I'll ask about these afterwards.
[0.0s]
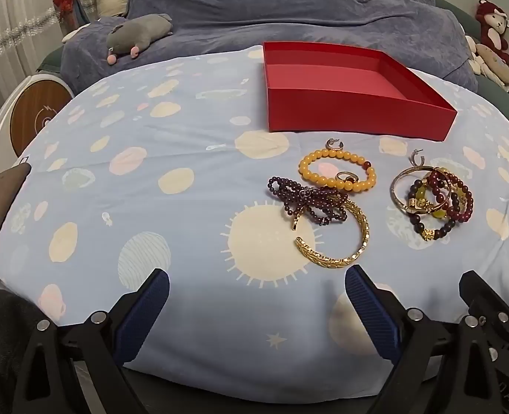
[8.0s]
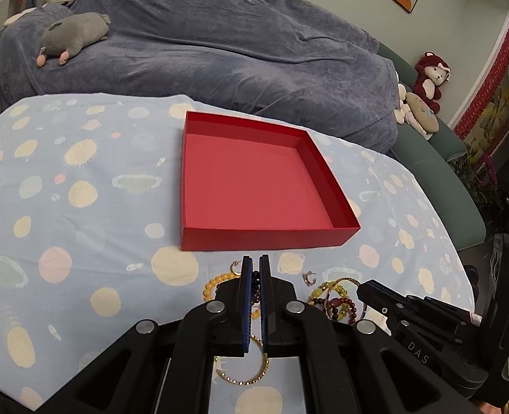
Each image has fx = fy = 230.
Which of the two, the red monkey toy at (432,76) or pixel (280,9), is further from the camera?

Farther: the red monkey toy at (432,76)

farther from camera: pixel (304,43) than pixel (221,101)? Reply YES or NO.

YES

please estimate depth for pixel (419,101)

1423 mm or so.

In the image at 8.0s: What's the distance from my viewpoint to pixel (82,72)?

Roughly 598 mm.

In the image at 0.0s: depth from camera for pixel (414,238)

That's 148 mm.

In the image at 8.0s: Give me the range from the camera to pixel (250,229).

Depth: 240 mm.

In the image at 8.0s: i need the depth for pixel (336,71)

Roughly 1125 mm from the viewpoint.

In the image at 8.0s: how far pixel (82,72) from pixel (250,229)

Approximately 960 mm.

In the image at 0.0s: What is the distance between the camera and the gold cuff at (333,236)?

It's 156 mm away.

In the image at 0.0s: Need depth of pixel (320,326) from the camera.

That's 119 mm.

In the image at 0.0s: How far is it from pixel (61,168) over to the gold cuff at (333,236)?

Just about 350 mm.

